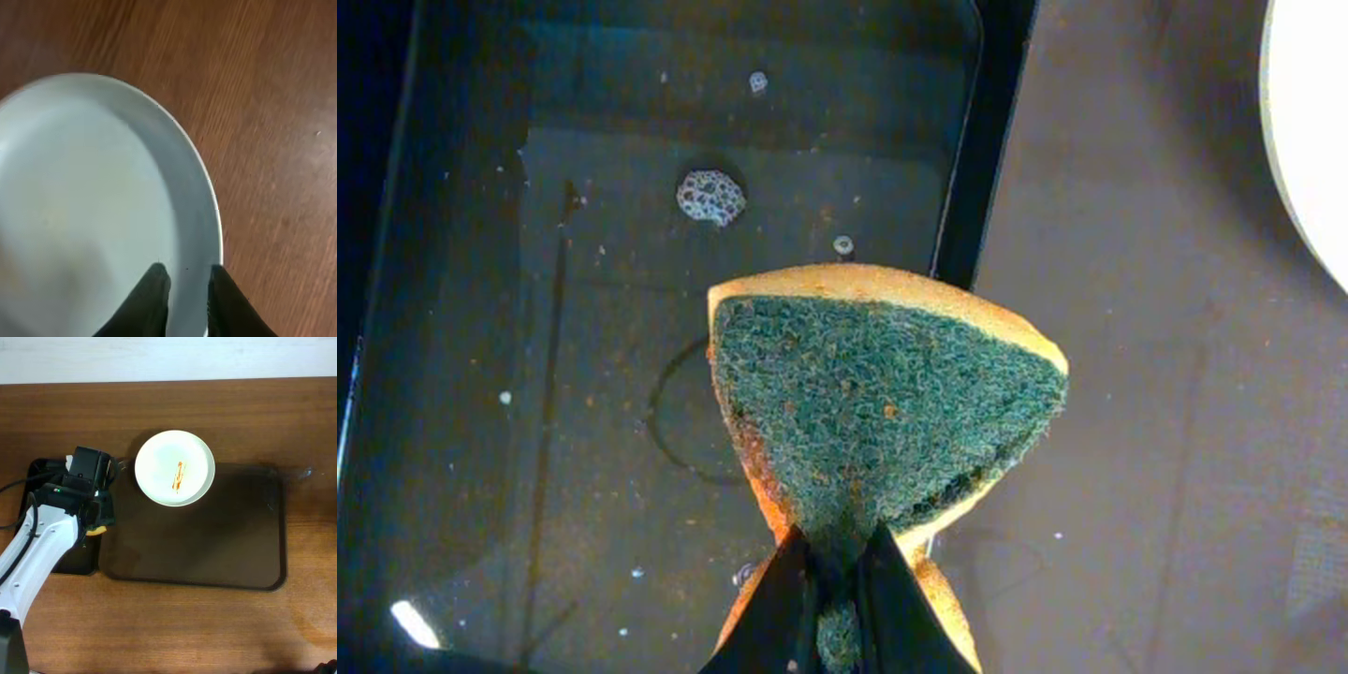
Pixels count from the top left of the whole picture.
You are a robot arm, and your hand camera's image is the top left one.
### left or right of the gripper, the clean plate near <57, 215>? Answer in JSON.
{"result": "left"}

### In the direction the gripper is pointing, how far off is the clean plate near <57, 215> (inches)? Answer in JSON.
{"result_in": 4.3}

